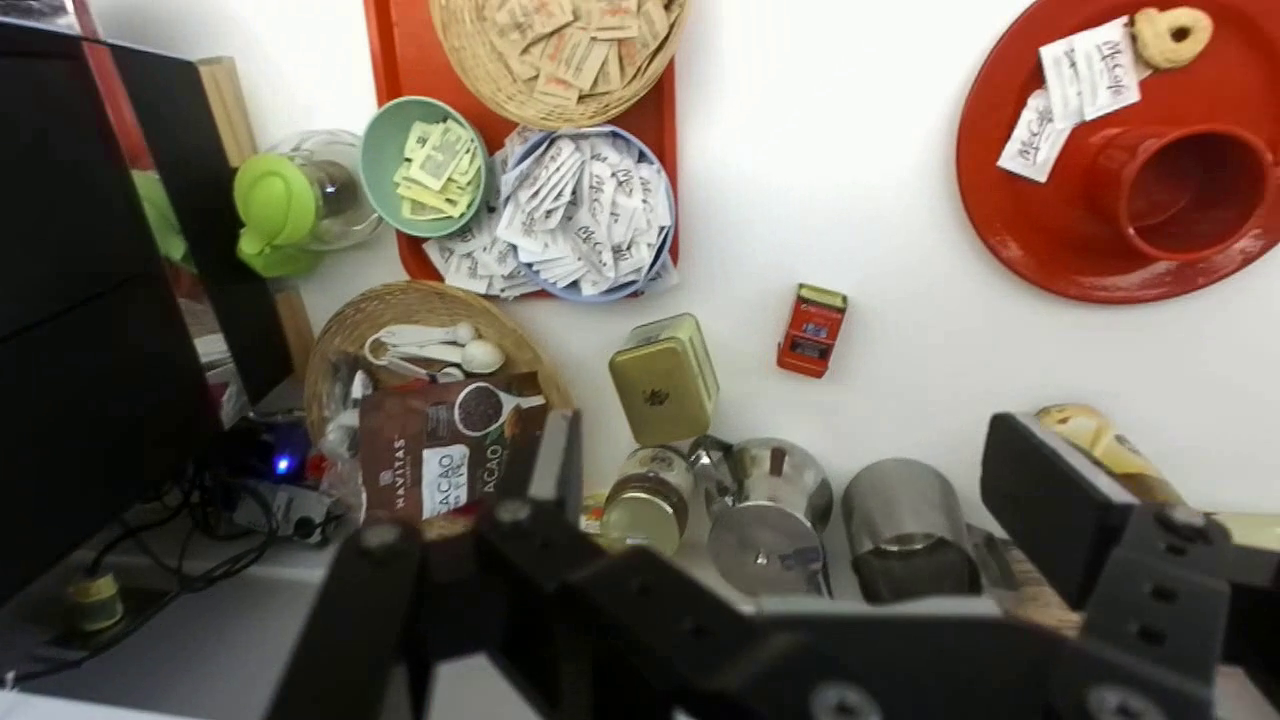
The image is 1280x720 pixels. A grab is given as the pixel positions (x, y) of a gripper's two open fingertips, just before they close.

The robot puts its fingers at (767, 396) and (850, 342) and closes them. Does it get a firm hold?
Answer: No

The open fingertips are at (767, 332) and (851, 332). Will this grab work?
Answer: Yes

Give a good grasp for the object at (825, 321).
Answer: [[776, 319], [845, 339]]

